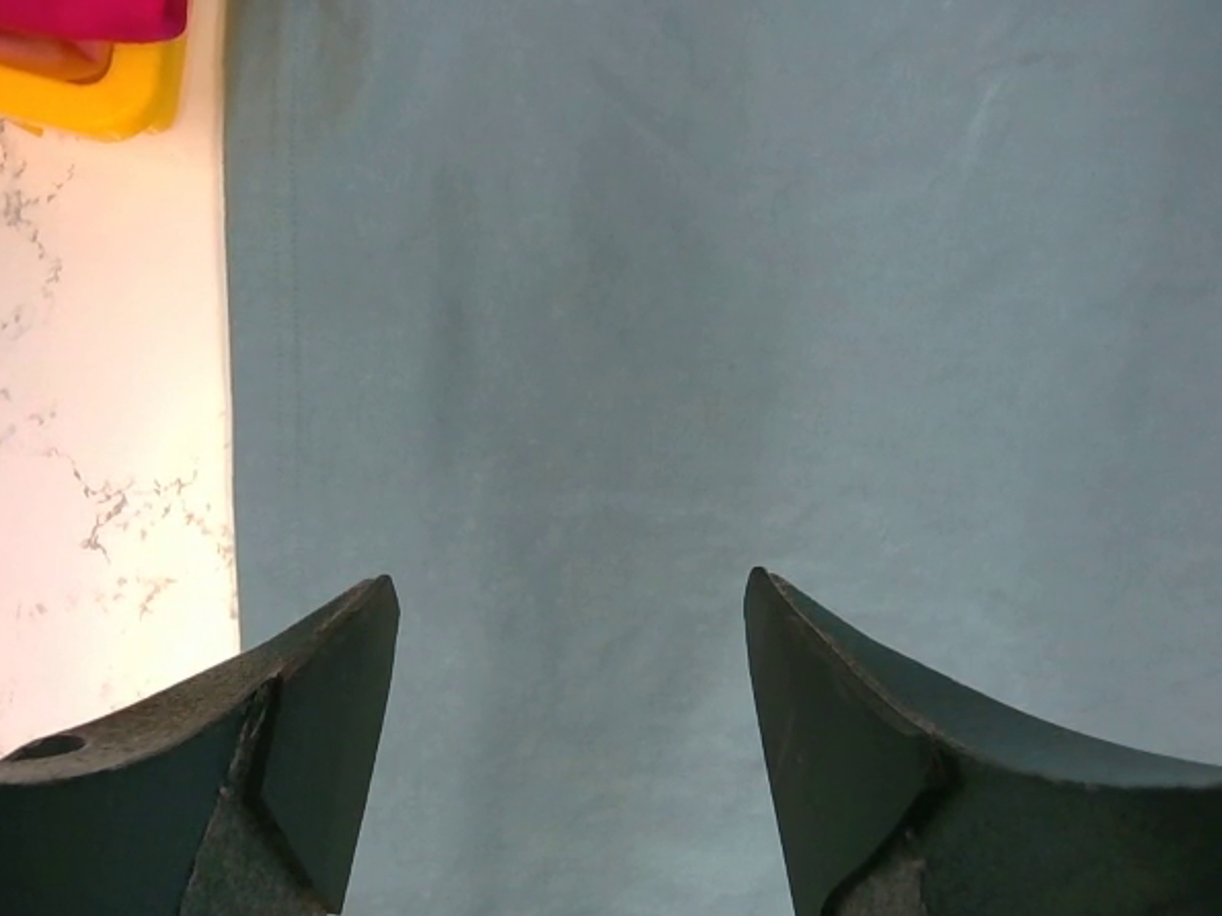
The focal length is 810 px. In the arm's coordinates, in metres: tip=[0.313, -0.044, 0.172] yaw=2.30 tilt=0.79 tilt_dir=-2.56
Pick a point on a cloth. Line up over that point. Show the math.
Cloth: at (730, 309)
Going straight down, the gripper lands at: (510, 502)
Offset right in the image ≈ 0.085 m
Offset up in the image ≈ 0.074 m
Image right, in the arm's axes = (cos(yaw), sin(yaw)) = (cos(2.30), sin(2.30)) = (-0.666, 0.746)
Image up, in the arm's axes = (-sin(yaw), cos(yaw)) = (-0.746, -0.666)
Move = offset right · image right + offset up · image up = 0.085 · (-0.666, 0.746) + 0.074 · (-0.746, -0.666) = (-0.112, 0.014) m
Goal = tip + move = (0.313, -0.044) + (-0.112, 0.014) = (0.201, -0.030) m
Length of the move = √((-0.112)² + 0.014²) = 0.113 m
Lined up before moving (within 0.02 m)? 0.113 ≥ 0.02, so no
